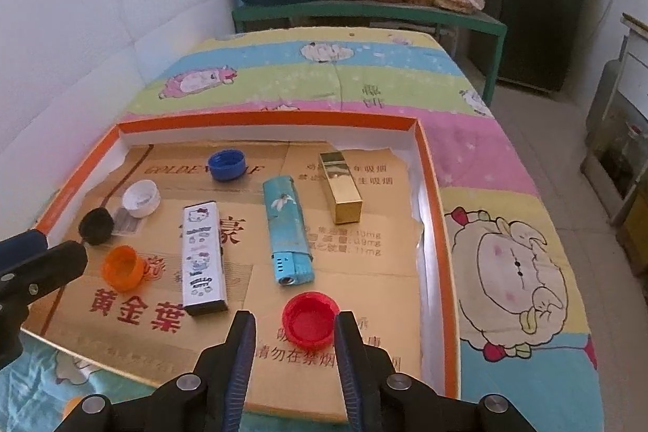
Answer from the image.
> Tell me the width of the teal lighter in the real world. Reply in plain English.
Probably around 22mm.
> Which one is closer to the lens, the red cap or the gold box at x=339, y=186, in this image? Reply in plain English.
That's the red cap.
